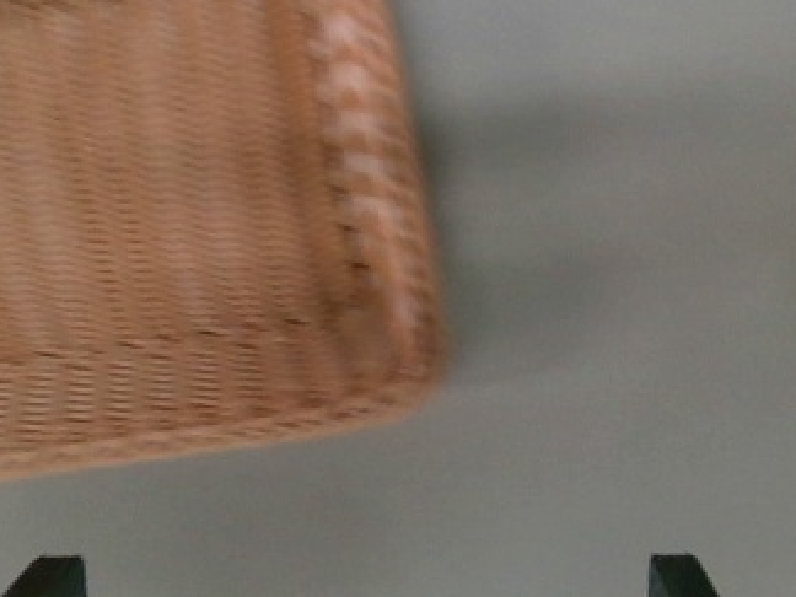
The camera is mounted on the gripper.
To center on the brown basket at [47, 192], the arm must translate left.
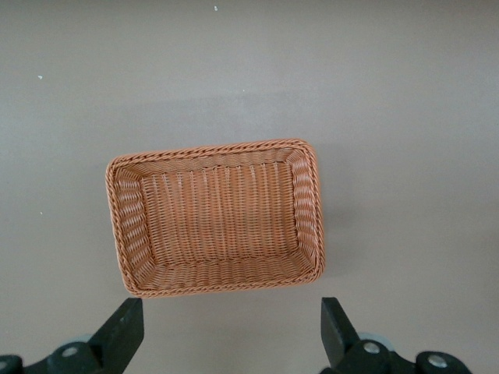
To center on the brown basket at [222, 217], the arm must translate left.
